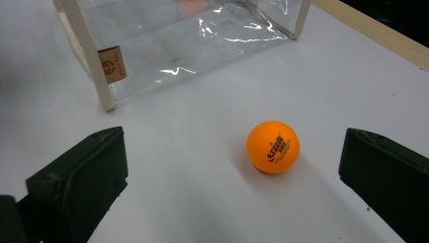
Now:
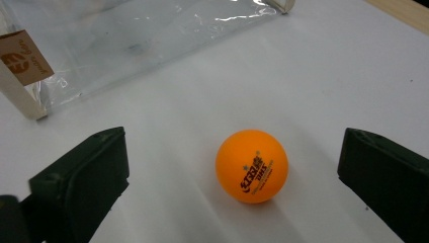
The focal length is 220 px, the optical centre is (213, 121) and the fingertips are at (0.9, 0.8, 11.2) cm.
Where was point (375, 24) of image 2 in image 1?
[366, 50]
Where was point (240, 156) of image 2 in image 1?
[267, 136]
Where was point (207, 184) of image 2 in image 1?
[238, 160]
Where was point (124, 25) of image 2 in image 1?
[168, 43]
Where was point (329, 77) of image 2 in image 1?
[329, 89]
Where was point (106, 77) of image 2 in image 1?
[157, 82]
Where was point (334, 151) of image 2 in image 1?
[336, 151]
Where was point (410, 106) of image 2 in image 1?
[392, 114]
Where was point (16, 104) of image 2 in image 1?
[100, 97]
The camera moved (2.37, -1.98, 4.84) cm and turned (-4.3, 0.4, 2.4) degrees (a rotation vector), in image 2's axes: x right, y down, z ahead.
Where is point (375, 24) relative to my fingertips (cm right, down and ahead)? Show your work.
In image 1: (366, 50)
Lens distortion: small
With the camera's turn undone = (366, 50) rotated by (4.3, -0.4, -2.4) degrees = (365, 25)
Disparity in x = 365 − 375 = -10 px
Pixels from centre = 365 − 213 = 152 px
Depth = (focal length × move right − pixels from centre × move ahead) ÷ disparity = (220 × 2.37 − 152 × 4.84) ÷ (-10) = (521.4 − 735.68) ÷ (-10) = -214.28 ÷ (-10) = 21.4 cm
Right of the camera ≈ 15.9 cm
Down from the camera ≈ -9.6 cm
Offset = (right, down, depth) − fingertips = (15.9, -9.6, 21.4) − (0.9, 0.8, 11.2) = (15.0, -10.4, 10.2) cm
Between the fingers? no
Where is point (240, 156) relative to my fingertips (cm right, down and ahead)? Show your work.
In image 1: (267, 136)
Lens distortion: small
With the camera's turn undone = (267, 136) rotated by (4.3, -0.4, -2.4) degrees = (266, 117)
Disparity in y = 117 − 156 = -39 px
Pixels from centre = 117 − 121 = -4 px
Depth = (focal length × move down − pixels from centre × move ahead) ÷ disparity = (220 × (-1.98) − (-4) × 4.84) ÷ (-39) = (-435.6 − (-19.36)) ÷ (-39) = -416.24 ÷ (-39) = 10.7 cm
Right of the camera = (x − centre x) × depth ÷ focal length = (240 − 213) × 10.7 ÷ 220 = 1.3 cm
Down from the camera = (y − centre y) × depth ÷ focal length = (156 − 121) × 10.7 ÷ 220 = 1.7 cm
Offset = (right, down, depth) − fingertips = (1.3, 1.7, 10.7) − (0.9, 0.8, 11.2) = (0.4, 0.9, -0.5) cm
Between the fingers? yes
